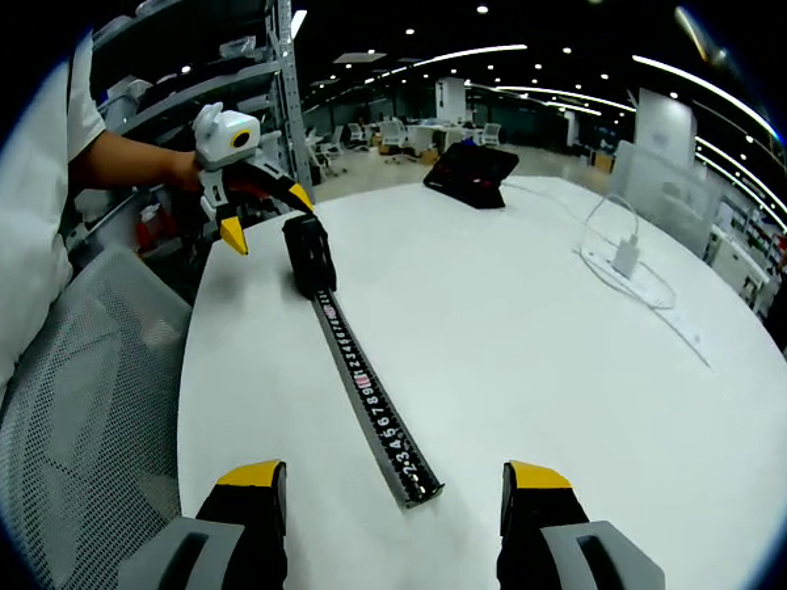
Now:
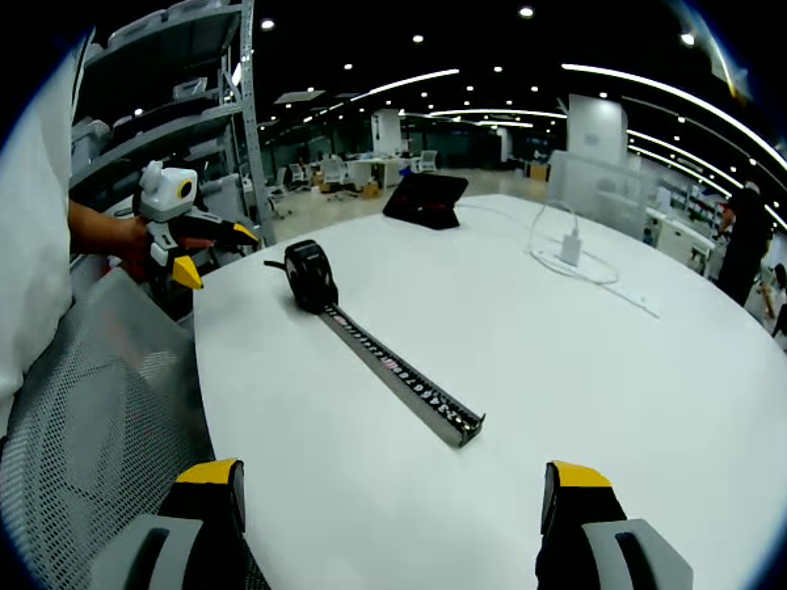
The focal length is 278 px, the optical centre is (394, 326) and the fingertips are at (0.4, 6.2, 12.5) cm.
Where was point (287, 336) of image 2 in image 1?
[276, 321]
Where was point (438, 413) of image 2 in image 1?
[394, 463]
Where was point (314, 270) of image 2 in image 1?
[307, 251]
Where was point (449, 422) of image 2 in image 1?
[401, 478]
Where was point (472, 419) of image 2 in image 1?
[431, 481]
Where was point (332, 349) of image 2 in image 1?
[313, 344]
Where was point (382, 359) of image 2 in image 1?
[355, 373]
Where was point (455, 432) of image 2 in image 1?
[406, 492]
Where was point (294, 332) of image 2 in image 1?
[283, 317]
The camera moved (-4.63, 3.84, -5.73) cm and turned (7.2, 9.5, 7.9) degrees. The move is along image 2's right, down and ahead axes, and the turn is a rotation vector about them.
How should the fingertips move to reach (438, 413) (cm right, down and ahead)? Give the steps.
Same point in image 1: (394, 463)
Lens distortion: small
Corrected for the turn = (394, 463) rotated by (-7.2, -9.5, -7.9) degrees = (369, 513)
Parallax in y = 513 − 413 = 100 px
Pixels from centre = 513 − 326 = 187 px
Depth = (focal length × move down − pixels from centre × move ahead) ÷ parallax = (278 × 3.84 − 187 × (-5.73)) ÷ 100 = (1067.52 − (-1071.51)) ÷ 100 = 2139.03 ÷ 100 = 21.4 cm
Right of the camera ≈ 3.6 cm
Down from the camera ≈ 7.0 cm
Offset = (right, down, depth) − fingertips = (3.6, 7.0, 21.4) − (0.4, 6.2, 12.5) = (3.2, 0.8, 8.9) cm
Between the fingers? no
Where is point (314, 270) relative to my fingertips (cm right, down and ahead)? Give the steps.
Same point in image 1: (307, 251)
Lens distortion: small
Corrected for the turn = (307, 251) rotated by (-7.2, -9.5, -7.9) degrees = (248, 300)
Parallax in x = 248 − 314 = -66 px
Pixels from centre = 248 − 394 = -146 px
Depth = (focal length × move right − pixels from centre × move ahead) ÷ parallax = (278 × (-4.63) − (-146) × (-5.73)) ÷ (-66) = (-1287.14 − 836.58) ÷ (-66) = -2123.72 ÷ (-66) = 32.2 cm
Right of the camera ≈ -9.8 cm
Down from the camera ≈ -6.8 cm
Offset = (right, down, depth) − fingertips = (-9.8, -6.8, 32.2) − (0.4, 6.2, 12.5) = (-10.2, -13.0, 19.7) cm
Between the fingers? no
